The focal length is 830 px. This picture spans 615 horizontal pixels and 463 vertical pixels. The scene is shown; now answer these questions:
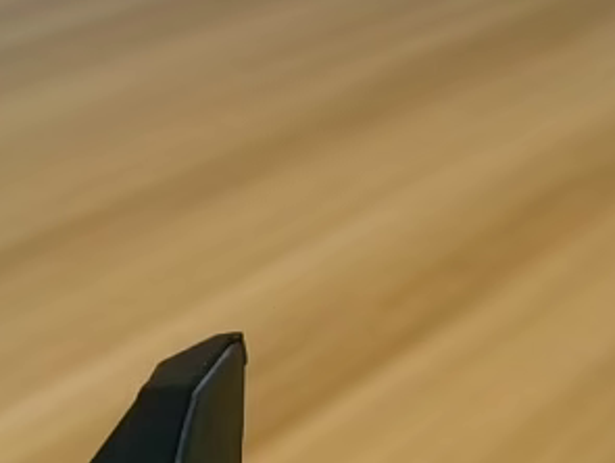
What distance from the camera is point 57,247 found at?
421 millimetres

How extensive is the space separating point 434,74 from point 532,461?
368 mm

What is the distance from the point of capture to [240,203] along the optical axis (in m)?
0.445

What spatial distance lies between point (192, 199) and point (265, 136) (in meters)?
0.086

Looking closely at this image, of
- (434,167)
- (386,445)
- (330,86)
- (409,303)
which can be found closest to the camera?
(386,445)

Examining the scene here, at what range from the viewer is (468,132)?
19.50 inches

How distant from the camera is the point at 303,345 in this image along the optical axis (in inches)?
13.11

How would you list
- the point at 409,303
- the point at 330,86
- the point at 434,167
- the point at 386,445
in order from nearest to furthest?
the point at 386,445 → the point at 409,303 → the point at 434,167 → the point at 330,86

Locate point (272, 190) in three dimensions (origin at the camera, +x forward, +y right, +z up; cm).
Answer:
(45.5, -1.8, 2.1)

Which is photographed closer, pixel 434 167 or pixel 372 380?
pixel 372 380

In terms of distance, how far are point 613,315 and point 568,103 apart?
22.7 centimetres

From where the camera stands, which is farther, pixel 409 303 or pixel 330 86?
pixel 330 86

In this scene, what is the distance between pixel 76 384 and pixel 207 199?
153 millimetres

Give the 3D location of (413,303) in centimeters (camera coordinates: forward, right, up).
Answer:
(35.1, 4.6, -3.1)

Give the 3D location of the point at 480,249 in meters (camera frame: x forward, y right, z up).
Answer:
(0.384, 0.081, -0.008)

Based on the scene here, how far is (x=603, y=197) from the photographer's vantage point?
0.414m

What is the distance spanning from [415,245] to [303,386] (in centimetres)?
11.2

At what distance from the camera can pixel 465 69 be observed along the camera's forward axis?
1.913ft

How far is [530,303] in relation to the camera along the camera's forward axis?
1.121ft

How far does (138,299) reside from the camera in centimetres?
37.2

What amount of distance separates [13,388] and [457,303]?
0.182m

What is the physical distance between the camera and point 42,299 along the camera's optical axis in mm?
380
